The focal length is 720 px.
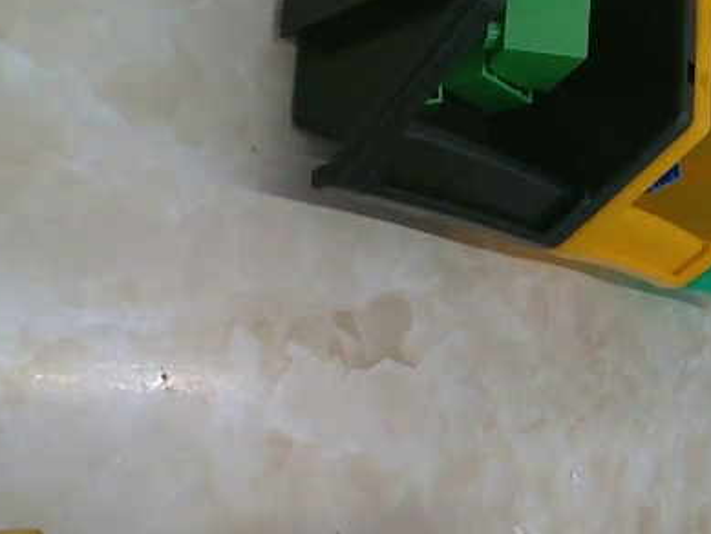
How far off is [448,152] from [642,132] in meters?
0.080

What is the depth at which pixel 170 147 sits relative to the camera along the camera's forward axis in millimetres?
200

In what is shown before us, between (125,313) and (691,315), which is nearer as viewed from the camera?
(125,313)

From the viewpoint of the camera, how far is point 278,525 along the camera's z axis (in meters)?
0.222

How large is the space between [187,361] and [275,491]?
5.3 cm

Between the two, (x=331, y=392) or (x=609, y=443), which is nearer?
(x=331, y=392)

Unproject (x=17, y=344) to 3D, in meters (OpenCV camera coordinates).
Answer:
(-0.082, 0.019, 0.166)

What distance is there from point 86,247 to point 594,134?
0.183m

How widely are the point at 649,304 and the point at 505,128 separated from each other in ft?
0.587

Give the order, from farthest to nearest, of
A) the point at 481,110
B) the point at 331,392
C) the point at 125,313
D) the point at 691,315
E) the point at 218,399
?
the point at 691,315 → the point at 481,110 → the point at 331,392 → the point at 218,399 → the point at 125,313

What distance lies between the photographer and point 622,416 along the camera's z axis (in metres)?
0.392

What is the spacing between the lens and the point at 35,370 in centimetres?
16.9

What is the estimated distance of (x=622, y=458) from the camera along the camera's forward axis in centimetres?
39.1

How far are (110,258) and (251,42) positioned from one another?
8.2 cm

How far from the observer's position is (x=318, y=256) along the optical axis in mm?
239

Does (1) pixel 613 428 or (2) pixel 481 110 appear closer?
(2) pixel 481 110

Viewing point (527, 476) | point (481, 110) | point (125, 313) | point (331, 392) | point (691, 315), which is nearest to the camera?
point (125, 313)

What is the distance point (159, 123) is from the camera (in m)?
0.198

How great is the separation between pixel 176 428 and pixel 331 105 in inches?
4.13

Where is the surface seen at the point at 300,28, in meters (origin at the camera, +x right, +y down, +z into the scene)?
(-0.017, -0.072, 0.220)

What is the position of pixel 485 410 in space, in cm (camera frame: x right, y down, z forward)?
(5.3, 6.0, 30.4)

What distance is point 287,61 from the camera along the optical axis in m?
0.232

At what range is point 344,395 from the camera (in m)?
0.245
